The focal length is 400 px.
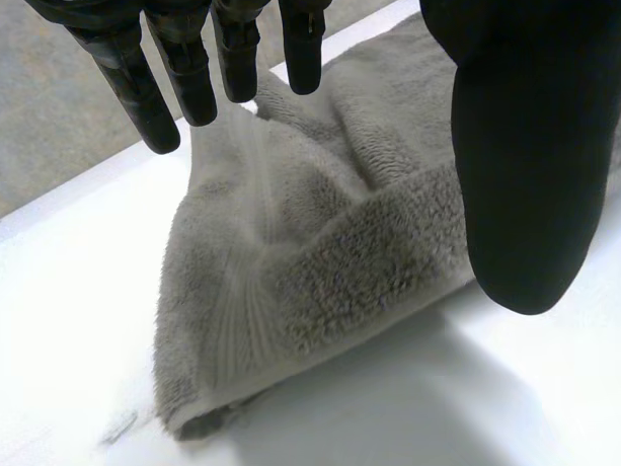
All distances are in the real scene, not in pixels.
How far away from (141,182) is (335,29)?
1.516 ft

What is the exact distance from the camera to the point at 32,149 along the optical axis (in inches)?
23.48

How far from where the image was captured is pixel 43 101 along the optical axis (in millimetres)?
580

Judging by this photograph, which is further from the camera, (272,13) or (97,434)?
(272,13)

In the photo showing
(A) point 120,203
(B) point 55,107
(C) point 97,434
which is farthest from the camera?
(B) point 55,107

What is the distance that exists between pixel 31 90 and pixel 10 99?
0.100 feet

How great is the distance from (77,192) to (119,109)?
15.7 centimetres

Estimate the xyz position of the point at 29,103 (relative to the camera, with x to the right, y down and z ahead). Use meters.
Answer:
(-0.405, -0.187, 0.575)

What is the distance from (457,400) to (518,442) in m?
0.031

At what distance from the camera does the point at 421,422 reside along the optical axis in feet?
0.641

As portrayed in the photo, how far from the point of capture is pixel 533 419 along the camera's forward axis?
0.596 ft

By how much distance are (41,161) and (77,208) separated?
0.203 m

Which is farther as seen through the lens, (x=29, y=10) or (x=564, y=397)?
(x=29, y=10)

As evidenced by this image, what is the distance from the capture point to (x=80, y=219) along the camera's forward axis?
0.449 meters

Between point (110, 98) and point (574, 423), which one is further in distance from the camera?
point (110, 98)

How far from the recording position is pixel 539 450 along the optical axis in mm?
173

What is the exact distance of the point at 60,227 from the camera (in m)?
0.453

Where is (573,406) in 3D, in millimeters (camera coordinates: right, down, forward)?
(122, 81, 181)

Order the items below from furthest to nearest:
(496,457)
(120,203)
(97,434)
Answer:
1. (120,203)
2. (97,434)
3. (496,457)

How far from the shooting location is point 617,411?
174mm

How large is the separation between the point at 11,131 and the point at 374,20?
60.1 centimetres

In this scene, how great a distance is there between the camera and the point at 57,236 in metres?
0.436

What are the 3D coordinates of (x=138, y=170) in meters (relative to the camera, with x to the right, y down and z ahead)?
(-0.219, -0.079, 0.508)
